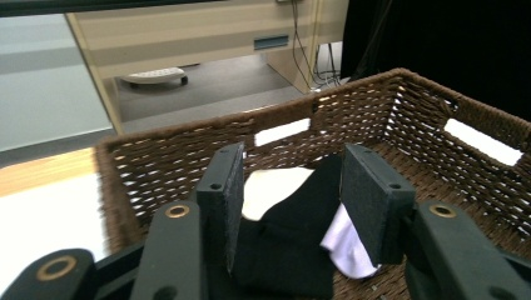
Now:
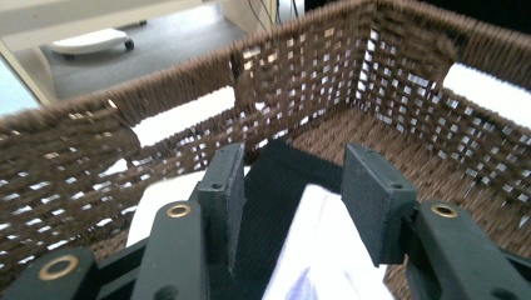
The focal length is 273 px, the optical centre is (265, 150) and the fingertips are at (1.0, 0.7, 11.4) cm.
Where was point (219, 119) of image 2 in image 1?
[299, 136]
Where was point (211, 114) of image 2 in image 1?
[294, 133]
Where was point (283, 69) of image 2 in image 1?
[340, 111]
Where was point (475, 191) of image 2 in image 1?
[466, 204]
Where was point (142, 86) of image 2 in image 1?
[268, 111]
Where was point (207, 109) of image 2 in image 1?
[293, 129]
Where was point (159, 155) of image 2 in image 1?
[262, 153]
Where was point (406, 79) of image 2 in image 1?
[420, 125]
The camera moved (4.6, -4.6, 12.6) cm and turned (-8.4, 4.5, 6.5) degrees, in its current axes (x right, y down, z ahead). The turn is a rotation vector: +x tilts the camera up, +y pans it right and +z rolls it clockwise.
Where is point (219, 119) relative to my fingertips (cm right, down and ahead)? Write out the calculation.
In image 1: (299, 136)
Lens distortion: small
Corrected for the turn = (299, 136) rotated by (8.4, -4.5, -6.5) degrees = (274, 93)
Shift in x = 274 - 219 = 55 px
Pixels from centre = 274 - 265 = 9 px
Depth = (focal length × move right - pixels from centre × move ahead) / shift = (273 × 4.6 - 9 × 12.6) / 55 = (1255.8 - 113.4) / 55 = 1142.4 / 55 = 20.8 cm
Right of the camera = (x - centre x) × depth / focal length = (219 - 265) × 20.8 / 273 = -3.5 cm
Down from the camera = (y - centre y) × depth / focal length = (119 - 150) × 20.8 / 273 = -2.4 cm
From the fingertips = (right, down, depth) - fingertips = (-3.5, -2.4, 20.8) - (1.0, 0.7, 11.4) = (-4.5, -3.1, 9.4) cm
Between the fingers? no
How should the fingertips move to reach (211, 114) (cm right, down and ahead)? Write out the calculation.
In image 1: (294, 133)
Lens distortion: small
Corrected for the turn = (294, 133) rotated by (8.4, -4.5, -6.5) degrees = (268, 90)
Shift in x = 268 - 211 = 57 px
Pixels from centre = 268 - 265 = 3 px
Depth = (focal length × move right - pixels from centre × move ahead) / shift = (273 × 4.6 - 3 × 12.6) / 57 = (1255.8 - 37.8) / 57 = 1218 / 57 = 21.4 cm
Right of the camera = (x - centre x) × depth / focal length = (211 - 265) × 21.4 / 273 = -4.2 cm
Down from the camera = (y - centre y) × depth / focal length = (114 - 150) × 21.4 / 273 = -2.8 cm
From the fingertips = (right, down, depth) - fingertips = (-4.2, -2.8, 21.4) - (1.0, 0.7, 11.4) = (-5.2, -3.5, 10.0) cm
Between the fingers? no
